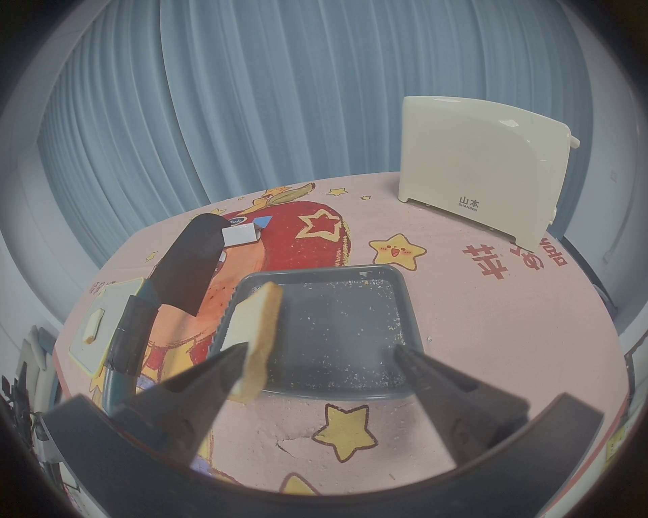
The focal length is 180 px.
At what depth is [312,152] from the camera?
0.781 meters

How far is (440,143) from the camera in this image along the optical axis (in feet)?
0.552

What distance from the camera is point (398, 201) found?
27.0 centimetres

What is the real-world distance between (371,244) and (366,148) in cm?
79.3

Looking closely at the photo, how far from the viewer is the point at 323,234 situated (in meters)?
0.230

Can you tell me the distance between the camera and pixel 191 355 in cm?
12.6

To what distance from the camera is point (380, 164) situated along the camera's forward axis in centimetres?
80.7

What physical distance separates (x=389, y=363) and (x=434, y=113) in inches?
10.46

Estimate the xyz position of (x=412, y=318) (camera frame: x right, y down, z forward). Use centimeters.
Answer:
(6.4, 4.3, 11.5)

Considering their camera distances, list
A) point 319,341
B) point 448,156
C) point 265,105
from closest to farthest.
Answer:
point 319,341 < point 448,156 < point 265,105

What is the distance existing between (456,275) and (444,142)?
0.529ft

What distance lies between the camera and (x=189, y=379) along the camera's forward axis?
0.049 metres

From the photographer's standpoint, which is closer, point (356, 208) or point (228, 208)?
point (356, 208)

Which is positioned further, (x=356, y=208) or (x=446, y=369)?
(x=356, y=208)

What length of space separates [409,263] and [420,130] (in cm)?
17.6

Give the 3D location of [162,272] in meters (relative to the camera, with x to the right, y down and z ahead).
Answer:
(-0.154, 0.013, 0.130)

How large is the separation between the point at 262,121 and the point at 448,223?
0.893 metres

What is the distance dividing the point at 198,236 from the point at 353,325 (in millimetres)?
206

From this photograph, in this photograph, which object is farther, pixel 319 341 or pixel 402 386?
pixel 319 341

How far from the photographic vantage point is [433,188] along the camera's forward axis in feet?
0.697

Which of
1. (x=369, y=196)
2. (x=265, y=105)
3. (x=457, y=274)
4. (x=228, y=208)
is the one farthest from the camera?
(x=265, y=105)

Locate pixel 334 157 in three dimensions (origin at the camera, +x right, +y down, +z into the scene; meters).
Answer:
(0.053, -0.505, 0.793)

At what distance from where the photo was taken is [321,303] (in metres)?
0.149
